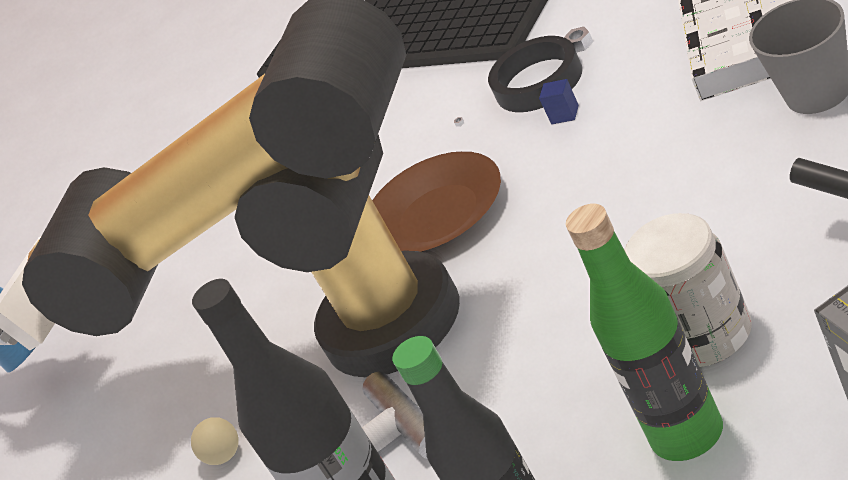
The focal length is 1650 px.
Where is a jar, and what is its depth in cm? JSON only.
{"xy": [694, 283], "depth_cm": 127.6}
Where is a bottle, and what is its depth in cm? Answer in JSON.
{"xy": [456, 421], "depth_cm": 114.7}
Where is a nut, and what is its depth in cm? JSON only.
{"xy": [579, 38], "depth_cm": 174.8}
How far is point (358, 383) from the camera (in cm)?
149.8
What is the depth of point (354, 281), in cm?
145.4
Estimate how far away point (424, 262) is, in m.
1.532
